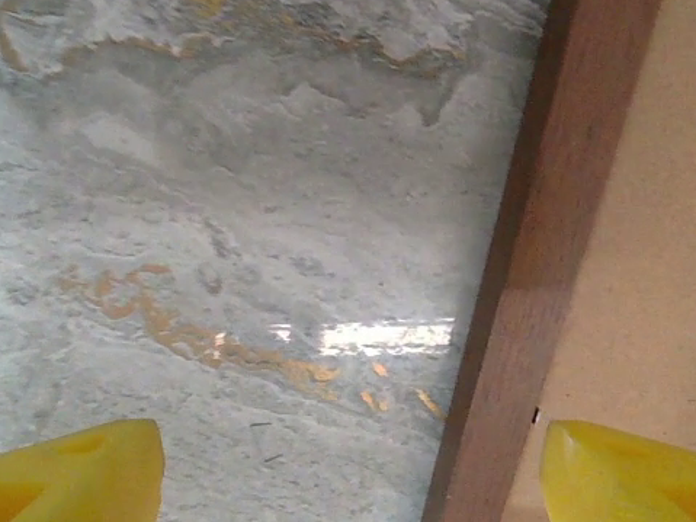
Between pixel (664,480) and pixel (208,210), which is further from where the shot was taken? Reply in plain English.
I think pixel (208,210).
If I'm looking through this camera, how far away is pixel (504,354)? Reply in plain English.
Roughly 12.7 cm.
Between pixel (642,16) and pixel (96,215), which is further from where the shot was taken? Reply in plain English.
Pixel (96,215) is more distant.
